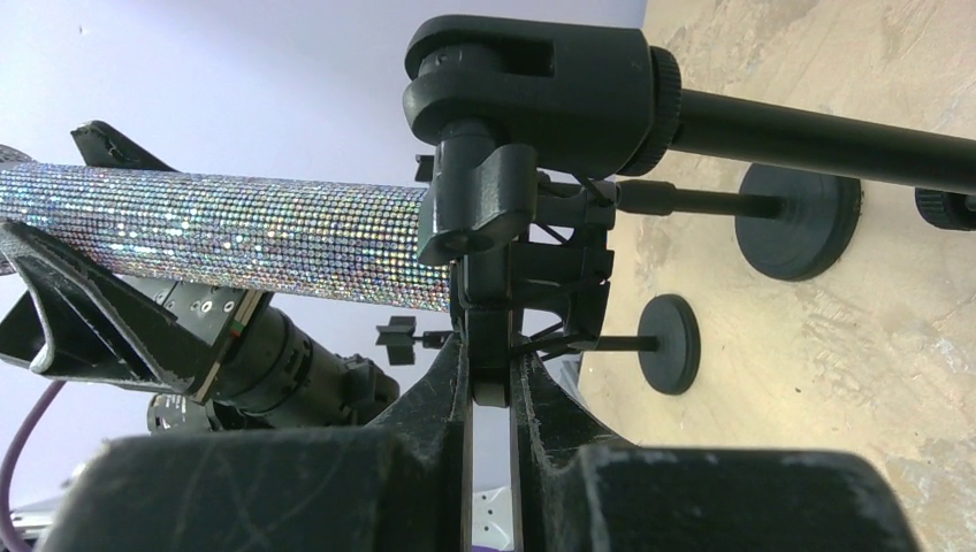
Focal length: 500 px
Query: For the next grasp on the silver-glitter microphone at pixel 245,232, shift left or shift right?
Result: left
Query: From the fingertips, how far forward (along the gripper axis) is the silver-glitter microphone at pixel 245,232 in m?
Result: 0.037
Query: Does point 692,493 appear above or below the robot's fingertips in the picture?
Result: below
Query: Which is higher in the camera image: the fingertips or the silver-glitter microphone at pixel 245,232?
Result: the silver-glitter microphone at pixel 245,232
